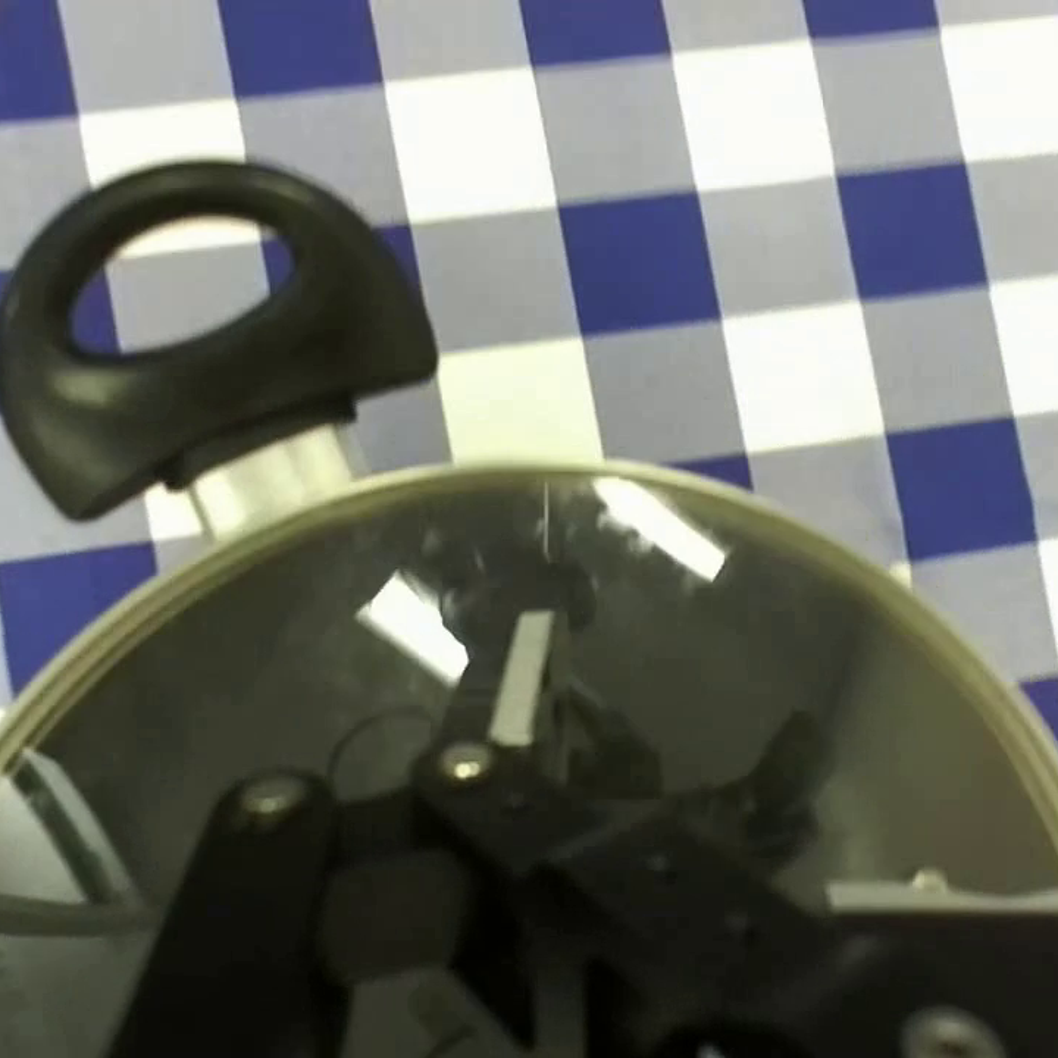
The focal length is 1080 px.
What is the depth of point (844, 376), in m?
0.335
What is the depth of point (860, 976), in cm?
7.9
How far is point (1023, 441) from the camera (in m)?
0.340
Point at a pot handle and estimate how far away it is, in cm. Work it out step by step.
Pixel: (212, 388)
Opposite edges: (138, 170), (249, 453)
Apparent span = sqrt((249 - 138)^2 + (453 - 170)^2) = 304 px
True span: about 5.8 cm
Distance from the camera = focal length * true span / apparent span = 1080 * 5.8 / 304 = 20.6 cm
